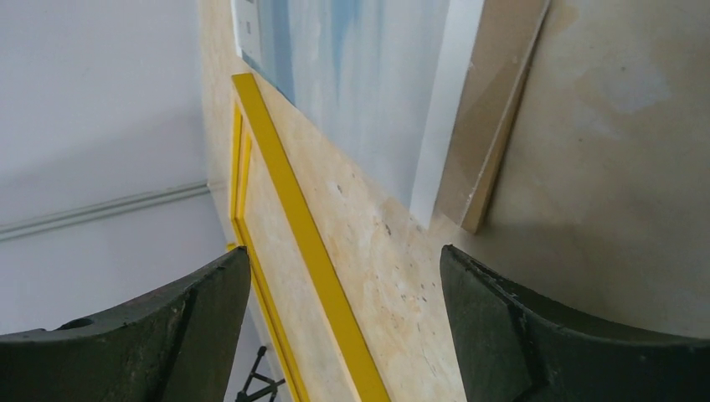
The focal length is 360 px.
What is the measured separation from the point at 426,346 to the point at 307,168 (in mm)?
157

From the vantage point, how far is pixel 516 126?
114 millimetres

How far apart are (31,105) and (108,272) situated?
0.438 m

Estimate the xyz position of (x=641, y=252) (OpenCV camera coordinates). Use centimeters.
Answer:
(7.3, 1.3, 9.2)

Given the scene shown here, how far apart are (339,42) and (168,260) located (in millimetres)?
902

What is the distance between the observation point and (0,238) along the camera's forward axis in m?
0.821

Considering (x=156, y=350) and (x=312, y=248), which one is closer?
(x=156, y=350)

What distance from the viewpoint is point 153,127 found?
739 millimetres

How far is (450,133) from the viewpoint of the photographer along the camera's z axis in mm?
134

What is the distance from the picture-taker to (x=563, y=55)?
96 millimetres

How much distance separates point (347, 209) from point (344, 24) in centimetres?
11.3

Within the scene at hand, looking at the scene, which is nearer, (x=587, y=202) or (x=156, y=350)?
(x=156, y=350)

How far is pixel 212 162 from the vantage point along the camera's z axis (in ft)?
2.616

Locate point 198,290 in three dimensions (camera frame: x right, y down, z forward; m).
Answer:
(-0.042, 0.023, 0.096)

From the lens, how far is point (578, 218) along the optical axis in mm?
104

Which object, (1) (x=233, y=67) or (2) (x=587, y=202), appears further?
(1) (x=233, y=67)

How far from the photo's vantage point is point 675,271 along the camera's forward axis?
3.40 inches

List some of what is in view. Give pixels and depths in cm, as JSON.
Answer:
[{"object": "brown backing board", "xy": [494, 126], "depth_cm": 11.7}]
